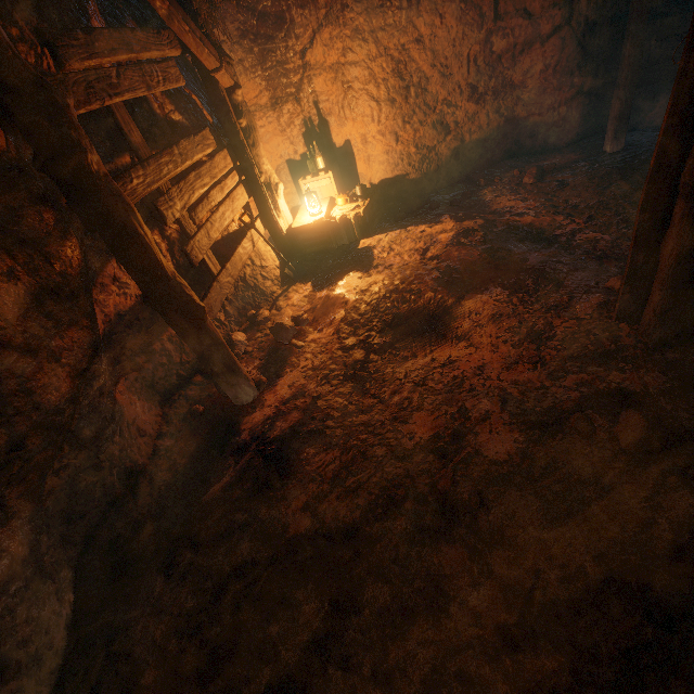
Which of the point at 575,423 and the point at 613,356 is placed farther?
the point at 613,356

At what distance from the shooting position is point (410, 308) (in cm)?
425

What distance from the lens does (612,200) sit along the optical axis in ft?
15.9

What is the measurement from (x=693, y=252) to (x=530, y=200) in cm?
373

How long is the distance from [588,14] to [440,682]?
323 inches

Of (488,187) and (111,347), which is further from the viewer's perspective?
(488,187)

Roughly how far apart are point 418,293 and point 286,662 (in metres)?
3.64

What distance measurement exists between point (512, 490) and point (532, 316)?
201 centimetres

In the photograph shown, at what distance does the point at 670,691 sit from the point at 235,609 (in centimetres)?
241

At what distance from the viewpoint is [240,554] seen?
263cm

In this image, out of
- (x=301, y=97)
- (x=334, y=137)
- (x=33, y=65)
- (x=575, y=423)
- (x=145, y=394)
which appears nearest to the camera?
(x=575, y=423)

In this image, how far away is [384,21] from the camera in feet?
17.5

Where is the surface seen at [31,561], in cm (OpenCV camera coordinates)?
(-240, 163, 264)

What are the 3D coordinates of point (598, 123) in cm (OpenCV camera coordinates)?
(466, -416, 644)

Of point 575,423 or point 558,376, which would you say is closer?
point 575,423

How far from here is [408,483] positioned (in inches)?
106

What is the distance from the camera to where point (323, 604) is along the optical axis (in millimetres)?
2223

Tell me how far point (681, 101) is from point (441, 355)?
8.13ft

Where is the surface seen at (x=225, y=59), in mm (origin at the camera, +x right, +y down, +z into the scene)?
(-1656, -3909, 4711)

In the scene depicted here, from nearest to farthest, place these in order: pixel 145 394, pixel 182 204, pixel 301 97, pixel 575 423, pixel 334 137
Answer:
pixel 575 423 → pixel 182 204 → pixel 145 394 → pixel 301 97 → pixel 334 137

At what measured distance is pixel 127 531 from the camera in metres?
3.14

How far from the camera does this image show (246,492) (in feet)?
9.97

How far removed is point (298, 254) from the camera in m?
6.42
